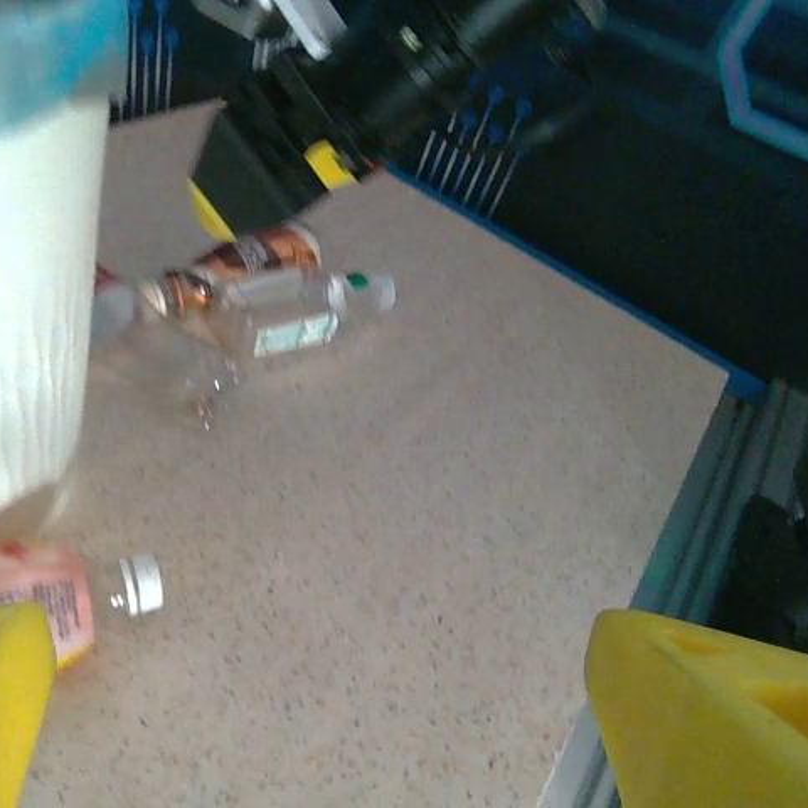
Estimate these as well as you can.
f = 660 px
Camera view: the white cap at x=142, y=573 left or right of the gripper?
Left.
Along the approach axis only, how far from the fingertips to the white cap at x=142, y=573 in mm?
195 mm.
